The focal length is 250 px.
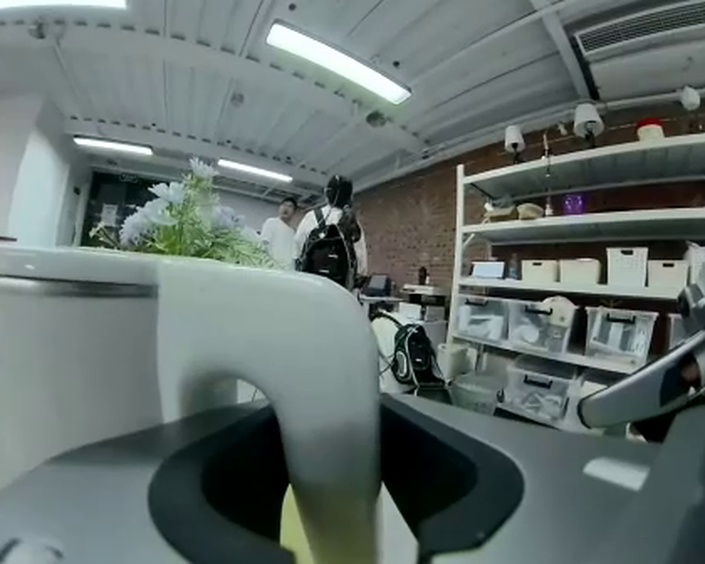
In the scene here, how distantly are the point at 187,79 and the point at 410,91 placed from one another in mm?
2272

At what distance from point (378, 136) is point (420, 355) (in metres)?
2.845

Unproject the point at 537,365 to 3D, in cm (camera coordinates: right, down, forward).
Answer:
(120.6, 53.5, 142.9)

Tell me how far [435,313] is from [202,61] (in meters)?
3.237

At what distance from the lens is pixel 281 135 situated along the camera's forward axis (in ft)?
10.339

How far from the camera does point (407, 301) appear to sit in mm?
2783

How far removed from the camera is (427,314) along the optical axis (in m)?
2.376

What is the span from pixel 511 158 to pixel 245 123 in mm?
3175

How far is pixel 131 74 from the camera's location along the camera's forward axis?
5.324ft

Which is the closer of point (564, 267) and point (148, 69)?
point (564, 267)

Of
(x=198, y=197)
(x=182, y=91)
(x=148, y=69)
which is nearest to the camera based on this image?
(x=198, y=197)

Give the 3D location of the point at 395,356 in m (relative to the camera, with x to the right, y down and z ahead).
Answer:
(0.265, 0.457, 1.520)

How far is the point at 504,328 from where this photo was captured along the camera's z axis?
1566 millimetres

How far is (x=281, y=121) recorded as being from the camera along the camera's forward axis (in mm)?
2836

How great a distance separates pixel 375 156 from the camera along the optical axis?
3635 mm

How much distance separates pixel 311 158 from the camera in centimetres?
381.4

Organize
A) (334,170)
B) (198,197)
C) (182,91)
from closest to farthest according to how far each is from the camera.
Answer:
(198,197) < (182,91) < (334,170)

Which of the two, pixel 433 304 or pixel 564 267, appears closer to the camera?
pixel 564 267

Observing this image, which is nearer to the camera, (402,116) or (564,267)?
(564,267)

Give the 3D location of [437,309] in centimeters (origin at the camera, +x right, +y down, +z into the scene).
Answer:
(83.2, 27.1, 244.2)

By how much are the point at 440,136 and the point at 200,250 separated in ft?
11.489

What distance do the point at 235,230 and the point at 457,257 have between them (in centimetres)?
200.7

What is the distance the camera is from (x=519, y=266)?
178.8 cm
